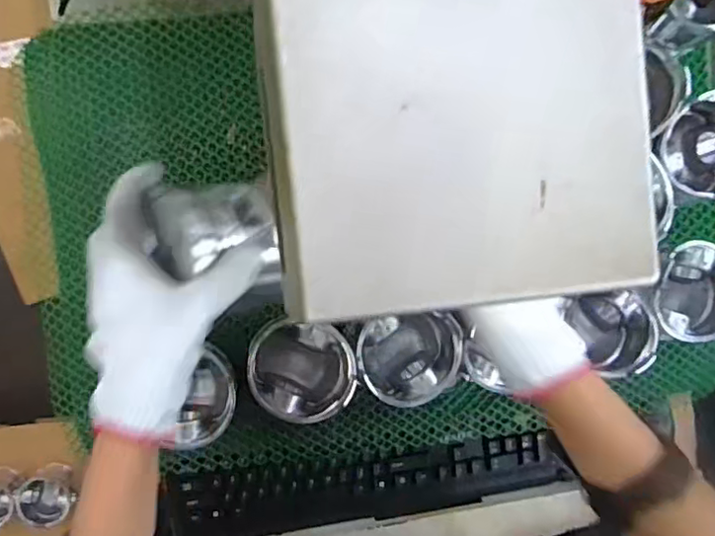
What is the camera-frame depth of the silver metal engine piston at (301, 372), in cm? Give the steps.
Edges: (246, 372), (356, 372)
Actual size parallel to the image plane ~ 9.9 cm
Size in the image = 356 - 246 = 110 px
Focal length ~ 600 px
Depth = focal length * actual size / size in the image = 600 * 9.9 / 110 = 54.0 cm
